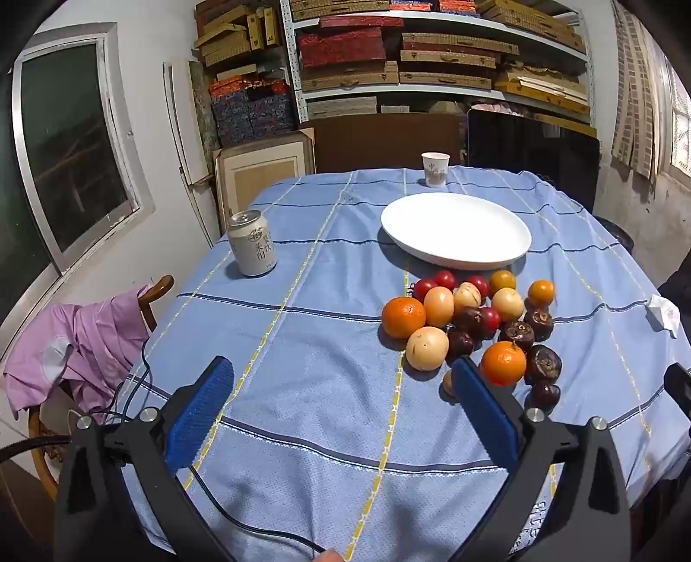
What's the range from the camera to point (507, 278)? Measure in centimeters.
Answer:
I'd say 28.4 cm.
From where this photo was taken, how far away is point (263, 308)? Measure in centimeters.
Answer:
It's 34.3 cm away.
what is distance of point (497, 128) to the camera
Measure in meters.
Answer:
Depth: 1.058 m.
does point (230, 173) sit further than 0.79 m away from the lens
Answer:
yes
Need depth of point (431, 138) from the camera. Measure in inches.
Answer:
Estimated at 49.1 in.
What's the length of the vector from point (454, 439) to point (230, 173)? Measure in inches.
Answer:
Close to 66.4 in.
